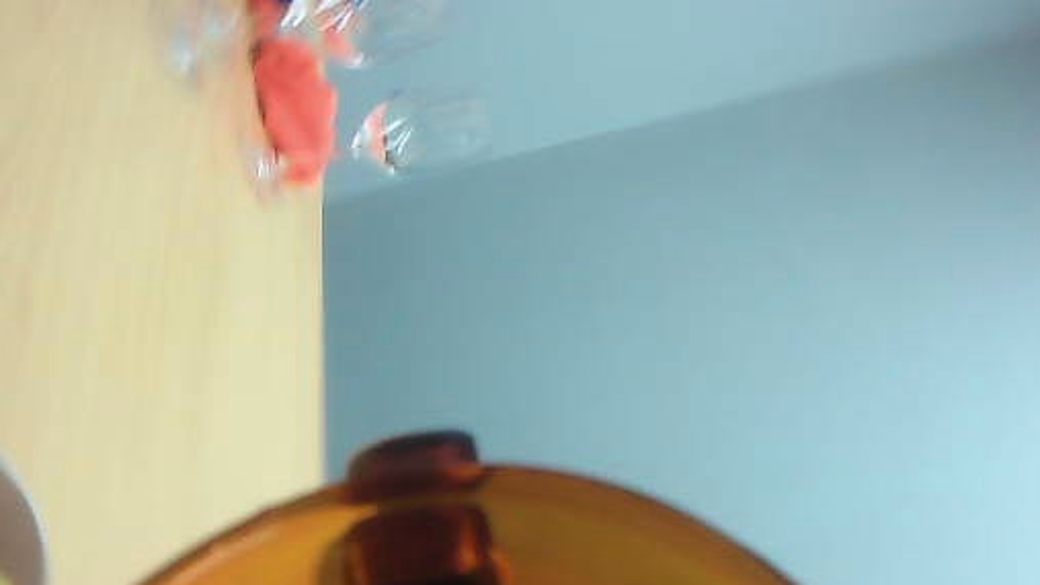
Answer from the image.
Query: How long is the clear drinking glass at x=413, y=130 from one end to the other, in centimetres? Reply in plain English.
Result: The longest measurement of the clear drinking glass at x=413, y=130 is around 11.9 cm.
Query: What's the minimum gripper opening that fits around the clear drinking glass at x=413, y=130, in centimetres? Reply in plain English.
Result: The width across the clear drinking glass at x=413, y=130 works out to 6.8 cm.
